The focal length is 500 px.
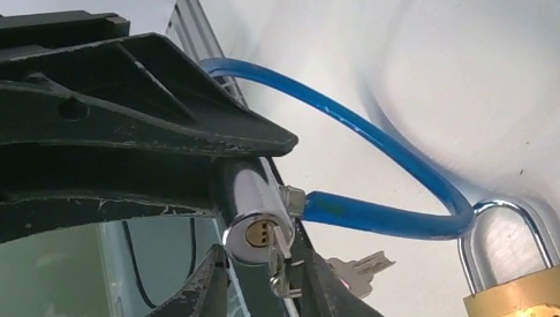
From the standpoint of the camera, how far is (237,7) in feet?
1.991

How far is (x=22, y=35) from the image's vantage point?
18.0 cm

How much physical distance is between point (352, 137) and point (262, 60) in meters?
0.180

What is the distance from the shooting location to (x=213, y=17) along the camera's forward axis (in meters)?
0.660

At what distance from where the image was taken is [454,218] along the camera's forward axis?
0.250 meters

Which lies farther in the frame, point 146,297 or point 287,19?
point 146,297

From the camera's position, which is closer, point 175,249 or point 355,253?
point 355,253

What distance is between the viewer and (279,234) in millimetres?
156

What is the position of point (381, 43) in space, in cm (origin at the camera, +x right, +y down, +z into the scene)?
(7.8, -8.8, 39.4)

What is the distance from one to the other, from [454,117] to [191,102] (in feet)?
0.643

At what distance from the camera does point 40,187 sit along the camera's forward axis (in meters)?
0.175

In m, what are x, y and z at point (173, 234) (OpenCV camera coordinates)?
(-0.153, 0.109, 0.702)

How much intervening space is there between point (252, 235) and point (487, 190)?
195 millimetres

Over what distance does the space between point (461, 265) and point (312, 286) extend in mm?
230

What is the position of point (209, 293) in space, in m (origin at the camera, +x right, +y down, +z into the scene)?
(-0.015, 0.029, 0.103)

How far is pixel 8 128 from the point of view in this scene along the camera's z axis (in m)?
0.155

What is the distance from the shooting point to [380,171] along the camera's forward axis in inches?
14.91

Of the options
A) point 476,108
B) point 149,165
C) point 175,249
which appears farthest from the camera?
point 175,249

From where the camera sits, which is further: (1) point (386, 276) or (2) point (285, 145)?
(1) point (386, 276)

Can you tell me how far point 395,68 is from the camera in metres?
0.380

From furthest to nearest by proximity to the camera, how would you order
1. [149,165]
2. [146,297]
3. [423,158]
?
1. [146,297]
2. [423,158]
3. [149,165]

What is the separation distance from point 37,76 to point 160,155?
0.049 metres
